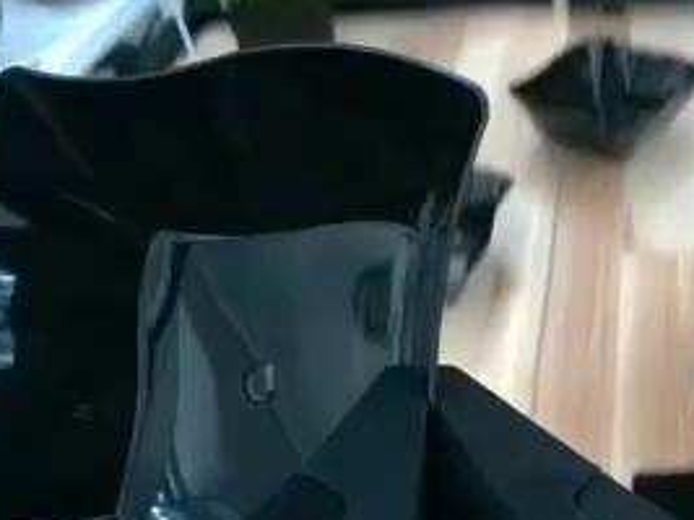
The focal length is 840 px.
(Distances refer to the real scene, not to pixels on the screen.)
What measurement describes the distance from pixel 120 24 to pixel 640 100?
293mm

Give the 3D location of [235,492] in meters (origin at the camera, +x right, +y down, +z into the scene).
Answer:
(-0.019, 0.039, 0.140)

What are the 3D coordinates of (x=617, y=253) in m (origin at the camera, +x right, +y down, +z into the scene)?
(0.133, -0.003, 0.413)

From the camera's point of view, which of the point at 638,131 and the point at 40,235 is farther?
the point at 638,131

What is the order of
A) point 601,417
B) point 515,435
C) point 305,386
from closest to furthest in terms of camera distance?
point 515,435 < point 305,386 < point 601,417

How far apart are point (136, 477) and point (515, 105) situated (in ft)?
1.425

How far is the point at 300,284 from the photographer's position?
0.486 feet

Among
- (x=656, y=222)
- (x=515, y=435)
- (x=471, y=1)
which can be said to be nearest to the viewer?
(x=515, y=435)

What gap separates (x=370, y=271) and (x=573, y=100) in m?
0.384

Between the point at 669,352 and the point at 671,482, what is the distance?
3.10 inches

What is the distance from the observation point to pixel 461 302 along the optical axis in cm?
41.0

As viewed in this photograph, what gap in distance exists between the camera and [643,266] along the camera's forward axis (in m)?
0.403

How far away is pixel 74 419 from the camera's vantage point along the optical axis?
154mm

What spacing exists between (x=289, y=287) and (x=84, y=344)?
0.135ft

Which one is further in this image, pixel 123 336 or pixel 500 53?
pixel 500 53

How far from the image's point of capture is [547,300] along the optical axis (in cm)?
39.8

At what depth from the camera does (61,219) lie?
158 millimetres

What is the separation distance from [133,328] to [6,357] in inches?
0.94

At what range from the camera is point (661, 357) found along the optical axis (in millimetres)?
358

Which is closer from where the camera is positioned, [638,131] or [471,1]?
[638,131]

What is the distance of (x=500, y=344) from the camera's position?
15.08 inches

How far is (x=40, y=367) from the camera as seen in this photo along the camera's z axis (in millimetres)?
155

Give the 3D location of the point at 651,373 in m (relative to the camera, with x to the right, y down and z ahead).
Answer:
(0.128, 0.048, 0.353)
